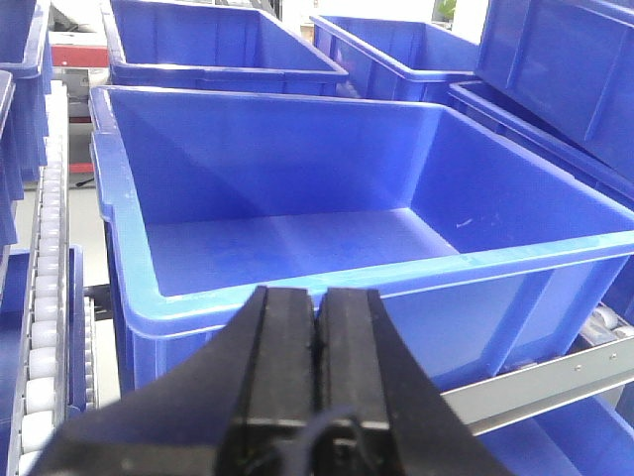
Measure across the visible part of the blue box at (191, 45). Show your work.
Actual span ~ 33.7 cm
Edge pixels: (108, 40), (320, 53)
Span in the image = sqrt((320 - 108)**2 + (53 - 40)**2) = 212 px
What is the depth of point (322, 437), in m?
0.072
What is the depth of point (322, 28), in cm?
116.7
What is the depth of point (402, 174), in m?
0.712
